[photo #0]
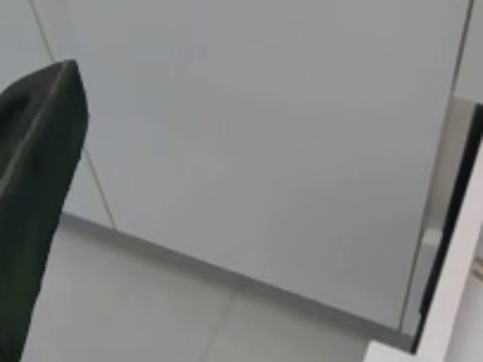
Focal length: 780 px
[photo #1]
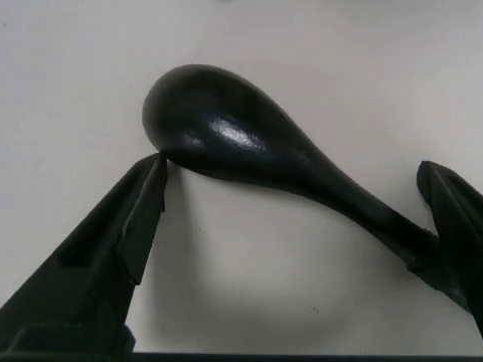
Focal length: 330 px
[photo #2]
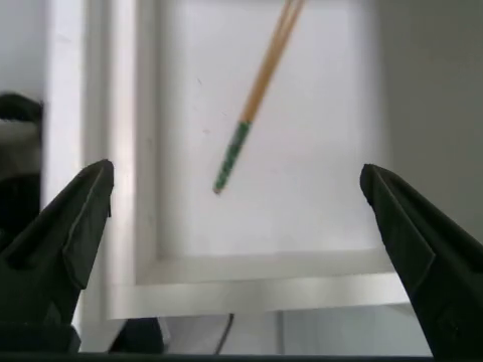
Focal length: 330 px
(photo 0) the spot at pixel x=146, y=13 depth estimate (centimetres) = 66
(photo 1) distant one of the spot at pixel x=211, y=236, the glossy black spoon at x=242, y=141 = spot at pixel x=211, y=236
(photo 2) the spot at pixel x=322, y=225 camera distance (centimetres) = 34
